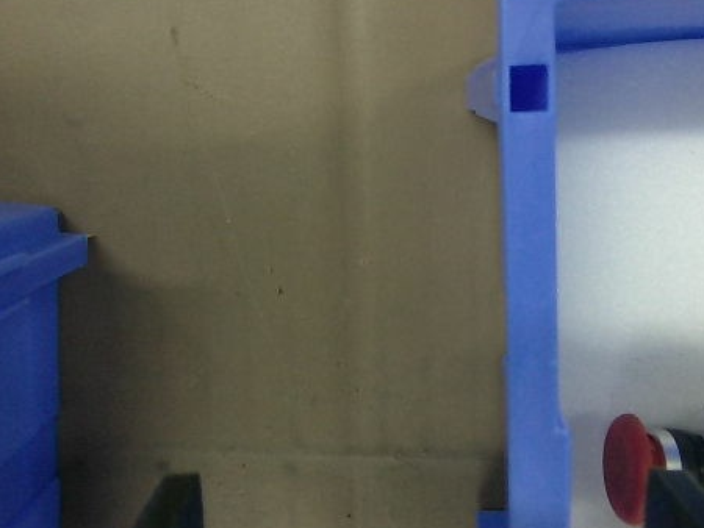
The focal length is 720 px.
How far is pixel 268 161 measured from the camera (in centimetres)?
29.9

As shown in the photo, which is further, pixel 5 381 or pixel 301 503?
pixel 301 503

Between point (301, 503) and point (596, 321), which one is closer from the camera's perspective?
point (596, 321)

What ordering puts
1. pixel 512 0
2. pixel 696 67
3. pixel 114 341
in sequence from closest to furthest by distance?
pixel 512 0 < pixel 696 67 < pixel 114 341

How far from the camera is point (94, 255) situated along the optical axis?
1.039ft

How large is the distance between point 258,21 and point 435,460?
7.91 inches

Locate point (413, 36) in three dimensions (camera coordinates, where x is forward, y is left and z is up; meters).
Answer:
(0.282, -0.024, 0.090)

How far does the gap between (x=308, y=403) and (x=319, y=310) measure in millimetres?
43

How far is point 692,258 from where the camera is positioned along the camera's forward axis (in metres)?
0.280

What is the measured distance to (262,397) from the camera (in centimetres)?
32.3

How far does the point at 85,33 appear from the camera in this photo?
0.967 ft

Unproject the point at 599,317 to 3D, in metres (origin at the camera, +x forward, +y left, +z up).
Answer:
(0.288, -0.099, -0.021)

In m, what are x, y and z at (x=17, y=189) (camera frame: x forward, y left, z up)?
(0.313, 0.144, 0.032)

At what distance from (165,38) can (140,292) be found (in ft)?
0.358

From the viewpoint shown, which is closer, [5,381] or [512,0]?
[512,0]

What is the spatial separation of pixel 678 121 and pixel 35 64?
25.9 centimetres

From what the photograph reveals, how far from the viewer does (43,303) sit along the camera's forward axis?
0.309m

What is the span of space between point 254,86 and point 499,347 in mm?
149

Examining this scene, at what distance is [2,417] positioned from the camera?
11.19 inches

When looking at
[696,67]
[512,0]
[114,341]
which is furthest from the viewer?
[114,341]

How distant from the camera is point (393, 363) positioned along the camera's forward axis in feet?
1.027

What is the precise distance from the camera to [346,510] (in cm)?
33.1

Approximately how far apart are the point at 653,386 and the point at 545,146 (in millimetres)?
171
